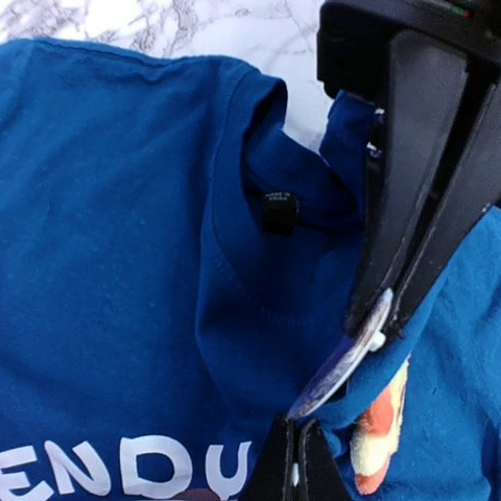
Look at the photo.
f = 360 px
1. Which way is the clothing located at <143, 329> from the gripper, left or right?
left
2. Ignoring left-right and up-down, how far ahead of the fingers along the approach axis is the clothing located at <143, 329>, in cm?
4.3
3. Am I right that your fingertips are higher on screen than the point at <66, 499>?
yes
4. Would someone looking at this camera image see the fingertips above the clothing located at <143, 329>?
no
